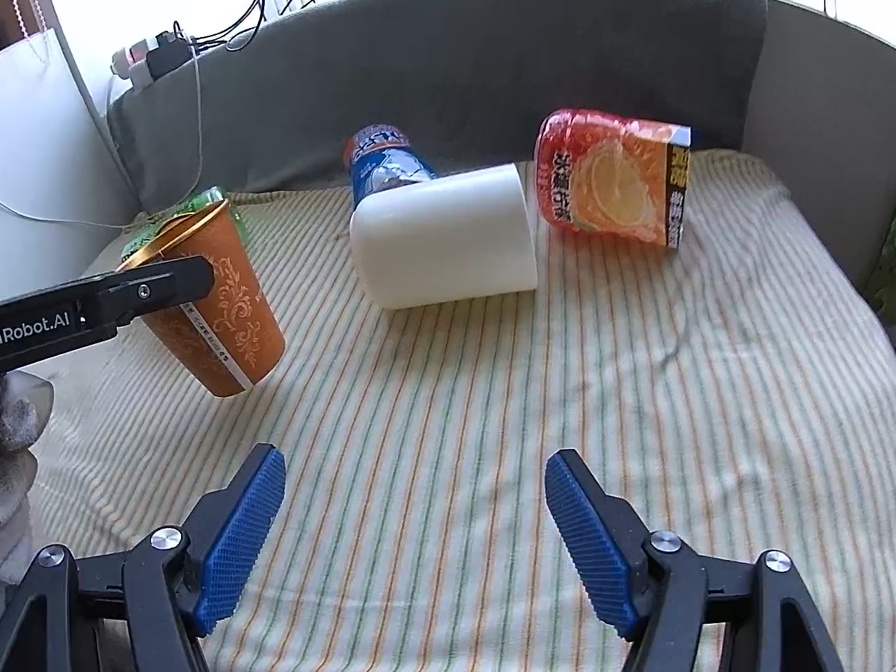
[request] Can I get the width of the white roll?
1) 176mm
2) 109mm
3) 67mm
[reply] 3) 67mm
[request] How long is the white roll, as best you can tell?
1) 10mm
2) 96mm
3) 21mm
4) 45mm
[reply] 2) 96mm
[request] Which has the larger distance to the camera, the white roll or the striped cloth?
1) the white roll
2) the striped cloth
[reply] 1) the white roll
